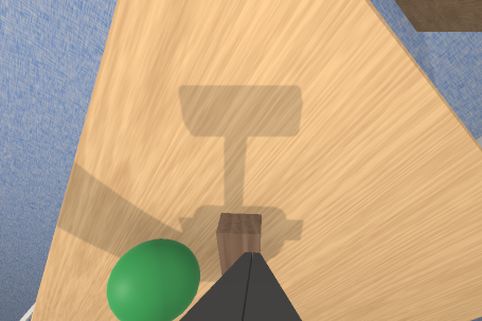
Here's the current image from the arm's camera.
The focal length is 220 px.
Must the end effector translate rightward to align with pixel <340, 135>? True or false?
true
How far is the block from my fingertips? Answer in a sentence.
The gap from the gripper tips to the block is around 2.1in.
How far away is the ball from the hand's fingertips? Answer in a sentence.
The gap from the gripper tips to the ball is around 3.4in.
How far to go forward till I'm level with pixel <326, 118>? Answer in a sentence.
The fingertips would come level with pixel <326, 118> after a forward move of 2.6in.
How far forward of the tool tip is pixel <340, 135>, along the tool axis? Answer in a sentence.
Ignoring sideways offset, pixel <340, 135> is ahead of the fingertips along the gripper's pointing direction by 2.6in.
